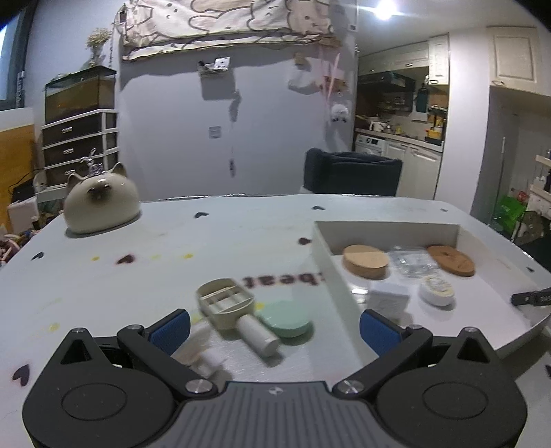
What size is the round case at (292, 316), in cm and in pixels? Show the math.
True span ≈ 4.7 cm
Edge pixels: (264, 325), (309, 312)
Span in the image = √((309 - 264)² + (325 - 312)²) = 47 px
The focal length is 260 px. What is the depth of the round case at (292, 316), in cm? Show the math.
Distance from the camera = focal length × true span / span in the image = 260 × 4.7 / 47 = 26.0 cm
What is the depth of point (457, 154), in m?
1.50
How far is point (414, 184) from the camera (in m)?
2.08
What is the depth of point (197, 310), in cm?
26.7
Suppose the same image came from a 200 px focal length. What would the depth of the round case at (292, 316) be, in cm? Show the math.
Distance from the camera = focal length × true span / span in the image = 200 × 4.7 / 47 = 20.0 cm
